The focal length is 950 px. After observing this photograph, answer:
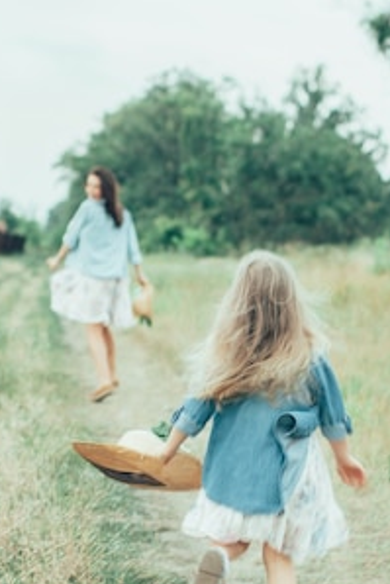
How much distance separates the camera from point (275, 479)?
3.72m

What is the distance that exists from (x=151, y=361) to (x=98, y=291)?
2.12 metres

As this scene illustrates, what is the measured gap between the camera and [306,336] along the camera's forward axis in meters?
3.82

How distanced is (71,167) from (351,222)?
28.8m

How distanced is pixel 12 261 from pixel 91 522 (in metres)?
47.1

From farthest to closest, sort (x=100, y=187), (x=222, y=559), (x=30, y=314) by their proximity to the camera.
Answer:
(x=30, y=314), (x=100, y=187), (x=222, y=559)

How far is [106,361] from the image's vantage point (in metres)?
9.35

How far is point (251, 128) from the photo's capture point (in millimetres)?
33022

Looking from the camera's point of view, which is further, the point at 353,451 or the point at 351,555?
the point at 353,451

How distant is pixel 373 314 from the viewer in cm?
1161

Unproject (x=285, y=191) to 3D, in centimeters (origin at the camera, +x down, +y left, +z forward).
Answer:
(-351, -318, 3400)

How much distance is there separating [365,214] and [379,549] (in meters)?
32.4

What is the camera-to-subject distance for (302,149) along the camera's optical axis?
33.6m

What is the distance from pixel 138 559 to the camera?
15.2ft

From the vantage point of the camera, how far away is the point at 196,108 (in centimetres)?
4733

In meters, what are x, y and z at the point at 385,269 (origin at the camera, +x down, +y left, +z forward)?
(-0.33, -2.85, 14.34)

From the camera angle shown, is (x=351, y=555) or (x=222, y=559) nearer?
(x=222, y=559)

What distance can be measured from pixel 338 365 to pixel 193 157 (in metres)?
37.3

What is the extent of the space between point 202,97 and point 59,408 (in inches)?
1706

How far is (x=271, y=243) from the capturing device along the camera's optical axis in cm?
3307

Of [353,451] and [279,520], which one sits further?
[353,451]

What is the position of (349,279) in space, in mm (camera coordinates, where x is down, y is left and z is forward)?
(-177, -2201, 13572)

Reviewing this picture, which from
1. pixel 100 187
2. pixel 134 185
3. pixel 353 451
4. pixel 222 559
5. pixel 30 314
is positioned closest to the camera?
pixel 222 559
